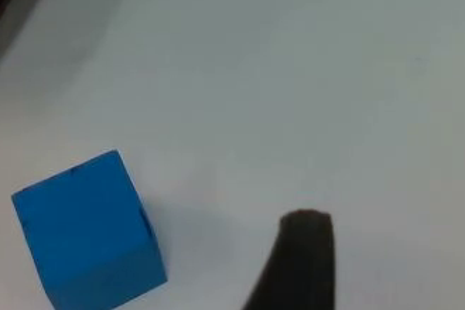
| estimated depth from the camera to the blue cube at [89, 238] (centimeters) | 37.0 |
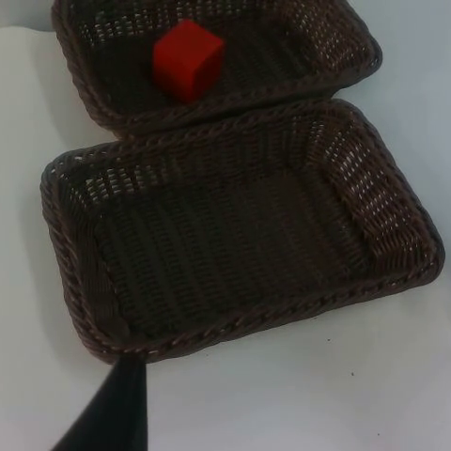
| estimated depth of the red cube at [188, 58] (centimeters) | 54.0 |
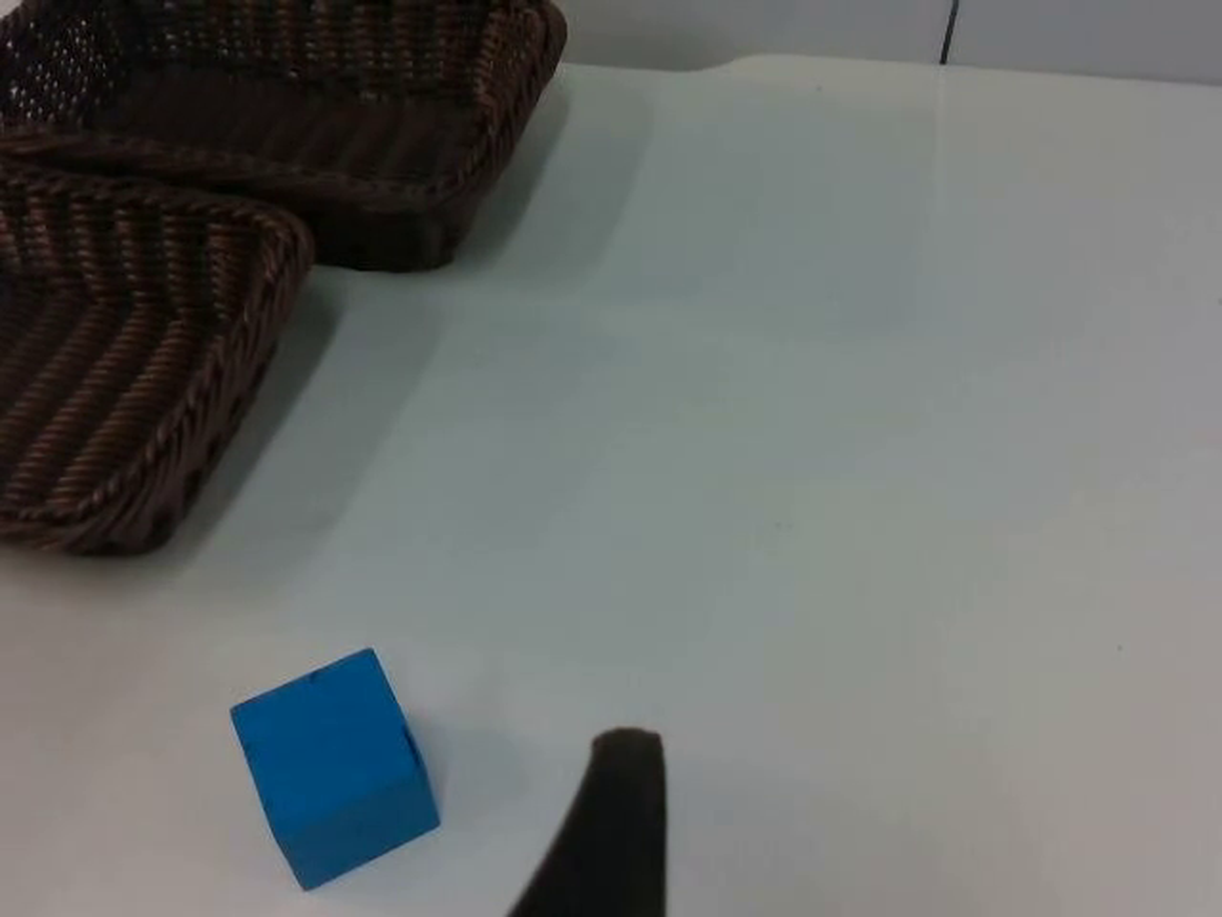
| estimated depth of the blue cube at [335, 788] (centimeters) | 36.5 |
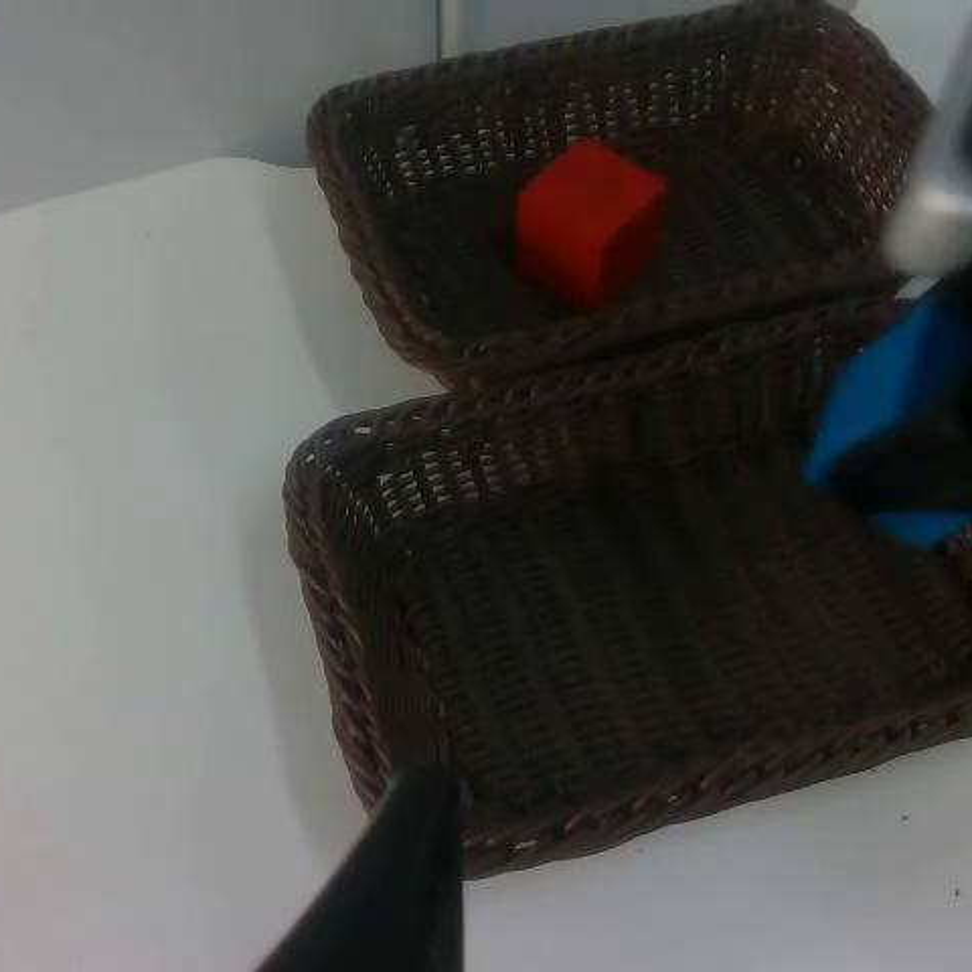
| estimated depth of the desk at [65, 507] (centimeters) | 54.9 |
